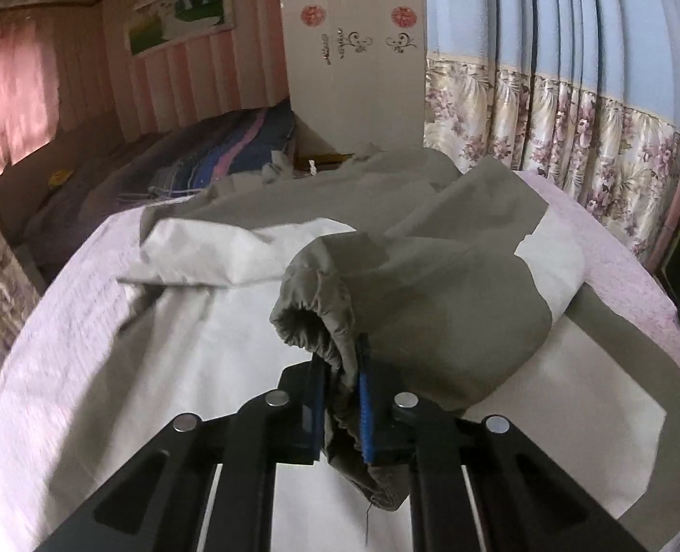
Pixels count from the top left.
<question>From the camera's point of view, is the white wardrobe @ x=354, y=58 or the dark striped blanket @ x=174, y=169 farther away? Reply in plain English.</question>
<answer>Out of the dark striped blanket @ x=174, y=169 and the white wardrobe @ x=354, y=58, the one further from the camera is the white wardrobe.</answer>
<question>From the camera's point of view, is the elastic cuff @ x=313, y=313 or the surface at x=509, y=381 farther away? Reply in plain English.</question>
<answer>Out of the surface at x=509, y=381 and the elastic cuff @ x=313, y=313, the one further from the camera is the surface at x=509, y=381.</answer>
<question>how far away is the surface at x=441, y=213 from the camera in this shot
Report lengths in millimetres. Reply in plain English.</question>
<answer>The range from the camera to the surface at x=441, y=213 is 259 millimetres.</answer>
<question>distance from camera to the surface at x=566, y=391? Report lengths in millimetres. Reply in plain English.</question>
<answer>The surface at x=566, y=391 appears at a camera distance of 174 millimetres.</answer>
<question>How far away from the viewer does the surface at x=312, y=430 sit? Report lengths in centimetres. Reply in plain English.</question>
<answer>Along the camera's viewing axis, the surface at x=312, y=430 is 6.9 centimetres out.</answer>
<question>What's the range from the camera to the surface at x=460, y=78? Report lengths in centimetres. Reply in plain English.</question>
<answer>From where the picture was taken, the surface at x=460, y=78 is about 44.5 centimetres away.</answer>
